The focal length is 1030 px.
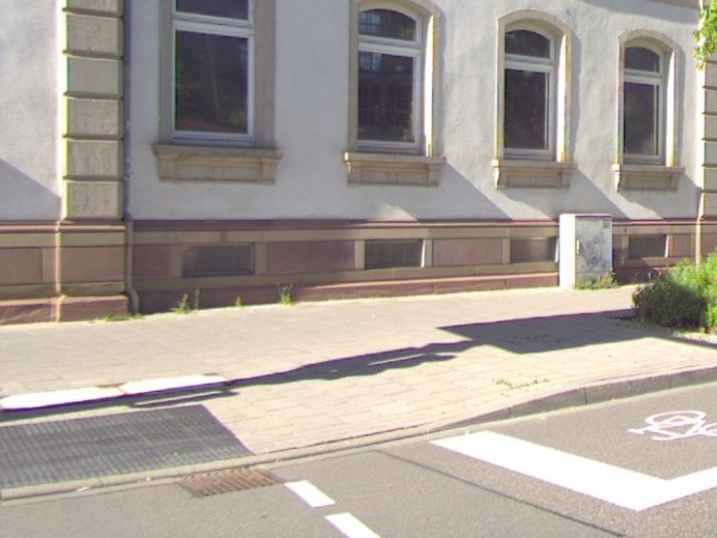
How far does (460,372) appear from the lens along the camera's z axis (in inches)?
330

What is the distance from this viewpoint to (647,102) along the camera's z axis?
16.1m

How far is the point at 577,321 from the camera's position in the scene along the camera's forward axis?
1104 centimetres

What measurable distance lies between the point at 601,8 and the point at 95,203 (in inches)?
318

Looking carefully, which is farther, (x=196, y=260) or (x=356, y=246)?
(x=356, y=246)

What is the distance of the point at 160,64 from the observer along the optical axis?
1204 cm

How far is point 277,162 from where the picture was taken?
12.8 meters

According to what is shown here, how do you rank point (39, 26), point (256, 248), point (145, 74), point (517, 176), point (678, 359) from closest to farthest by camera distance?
point (678, 359), point (39, 26), point (145, 74), point (256, 248), point (517, 176)

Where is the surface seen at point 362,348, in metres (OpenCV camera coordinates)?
(0.06, 0.69, 9.51)

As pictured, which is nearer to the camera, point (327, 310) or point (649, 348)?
point (649, 348)

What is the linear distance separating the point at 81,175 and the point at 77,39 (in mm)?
1362

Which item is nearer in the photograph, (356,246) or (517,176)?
(356,246)

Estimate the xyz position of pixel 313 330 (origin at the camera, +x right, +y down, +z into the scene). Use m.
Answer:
(-0.41, 0.59, 10.54)

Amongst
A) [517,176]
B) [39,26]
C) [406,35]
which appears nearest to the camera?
[39,26]

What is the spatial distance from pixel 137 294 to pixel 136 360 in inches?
108

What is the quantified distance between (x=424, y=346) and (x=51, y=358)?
10.4 ft

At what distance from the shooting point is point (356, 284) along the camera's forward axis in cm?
1337

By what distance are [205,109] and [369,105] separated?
224 cm

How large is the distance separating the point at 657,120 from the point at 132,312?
9111mm

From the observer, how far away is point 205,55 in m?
12.5

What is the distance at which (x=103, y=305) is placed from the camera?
38.1 feet

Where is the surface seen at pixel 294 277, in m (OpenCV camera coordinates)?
(-0.74, 0.10, 13.02)

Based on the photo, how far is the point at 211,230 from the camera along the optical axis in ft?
40.8
